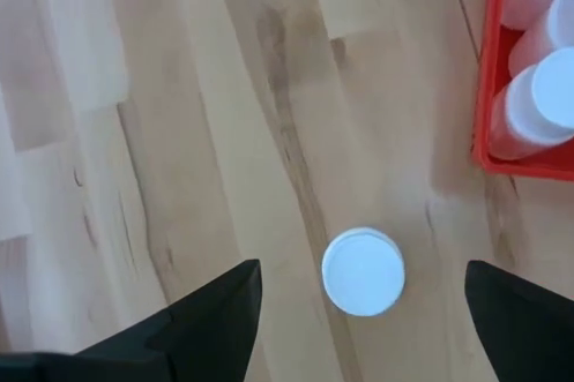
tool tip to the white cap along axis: 47mm
